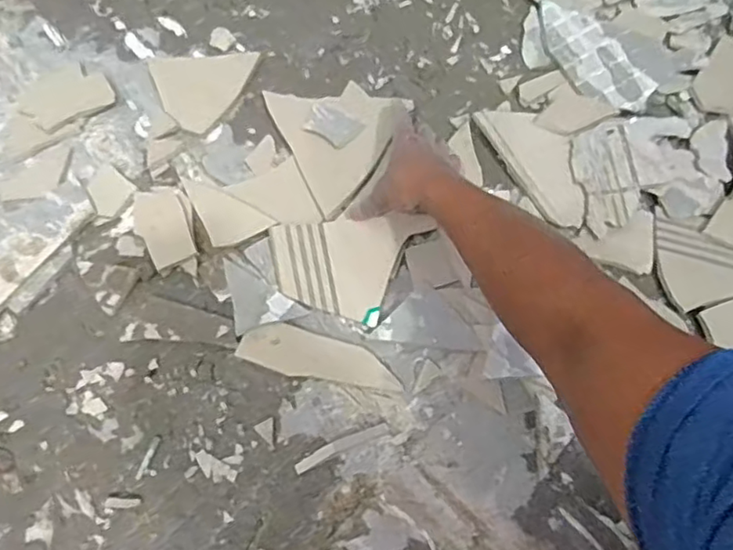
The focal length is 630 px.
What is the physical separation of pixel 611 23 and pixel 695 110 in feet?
0.510

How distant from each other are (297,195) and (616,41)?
0.445 m

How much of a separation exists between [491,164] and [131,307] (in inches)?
17.54

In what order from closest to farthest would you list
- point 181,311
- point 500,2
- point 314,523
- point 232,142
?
point 314,523
point 181,311
point 232,142
point 500,2

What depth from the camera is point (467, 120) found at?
2.514 ft

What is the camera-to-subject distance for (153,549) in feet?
2.030

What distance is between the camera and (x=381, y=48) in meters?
0.817

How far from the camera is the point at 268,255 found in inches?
27.89

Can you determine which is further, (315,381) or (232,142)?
(232,142)

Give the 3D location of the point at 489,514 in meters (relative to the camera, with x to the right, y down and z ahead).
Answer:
(0.124, 0.242, 0.633)

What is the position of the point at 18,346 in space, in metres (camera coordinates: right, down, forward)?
(-0.381, 0.078, 0.684)

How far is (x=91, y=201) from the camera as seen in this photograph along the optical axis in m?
0.732

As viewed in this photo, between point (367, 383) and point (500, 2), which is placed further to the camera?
point (500, 2)

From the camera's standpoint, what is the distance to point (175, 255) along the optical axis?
699mm

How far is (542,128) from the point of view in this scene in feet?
2.469

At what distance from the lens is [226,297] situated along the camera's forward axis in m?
0.691

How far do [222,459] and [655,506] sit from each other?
0.467m

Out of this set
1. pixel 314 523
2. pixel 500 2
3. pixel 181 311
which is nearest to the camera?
pixel 314 523

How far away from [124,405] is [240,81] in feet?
1.345

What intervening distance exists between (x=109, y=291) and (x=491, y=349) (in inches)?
16.59

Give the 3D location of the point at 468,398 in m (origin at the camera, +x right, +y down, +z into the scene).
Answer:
(0.109, 0.131, 0.665)

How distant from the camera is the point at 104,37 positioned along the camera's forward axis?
826mm

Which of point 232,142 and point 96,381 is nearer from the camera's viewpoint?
point 96,381
